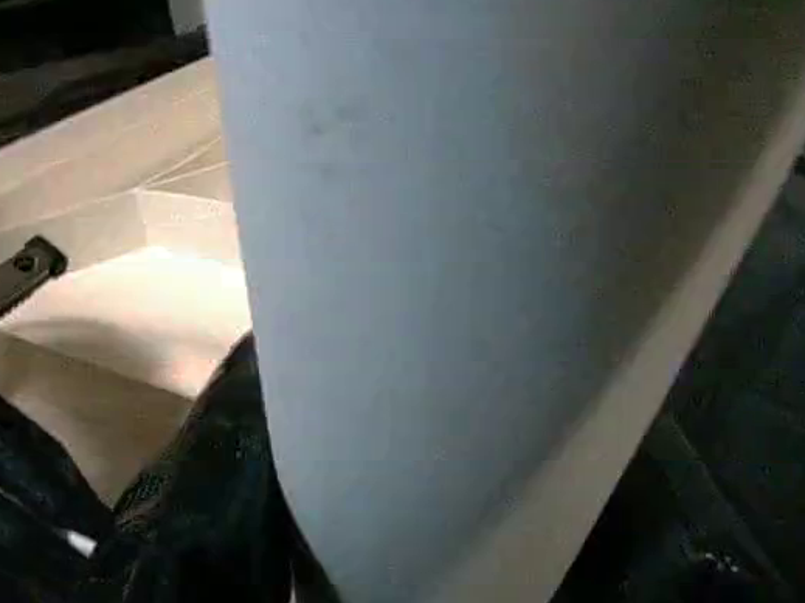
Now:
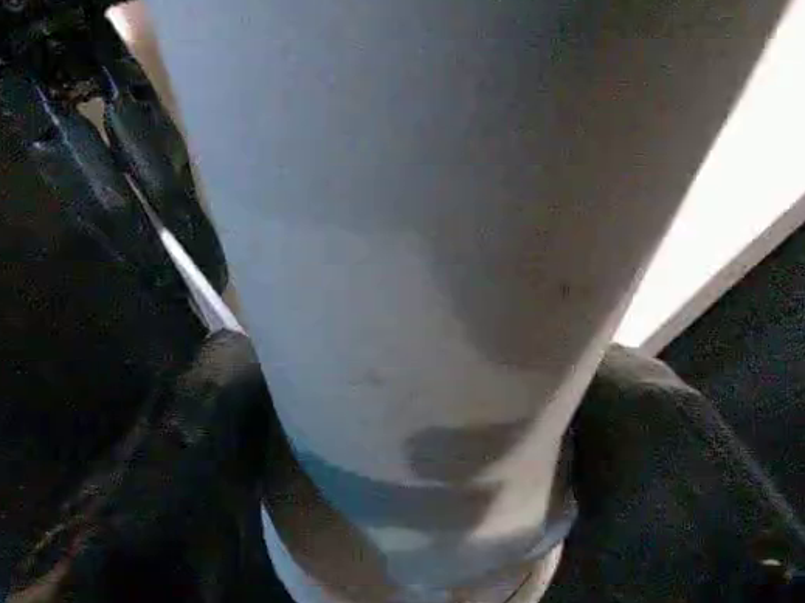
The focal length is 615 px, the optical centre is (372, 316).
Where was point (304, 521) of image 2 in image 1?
on the gripper
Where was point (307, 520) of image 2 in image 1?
on the gripper
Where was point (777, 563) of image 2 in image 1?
on the gripper
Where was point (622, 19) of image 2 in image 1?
on the gripper
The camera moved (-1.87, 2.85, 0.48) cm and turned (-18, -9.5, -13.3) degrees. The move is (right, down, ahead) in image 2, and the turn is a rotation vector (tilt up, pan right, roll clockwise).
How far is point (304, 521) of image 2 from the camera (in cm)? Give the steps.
Match in image 1: it moves with the camera, so can't triangulate
Depth by eye ≈ 9.3 cm
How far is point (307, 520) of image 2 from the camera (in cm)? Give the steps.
Match in image 1: it moves with the camera, so can't triangulate
Depth by eye ≈ 9.3 cm
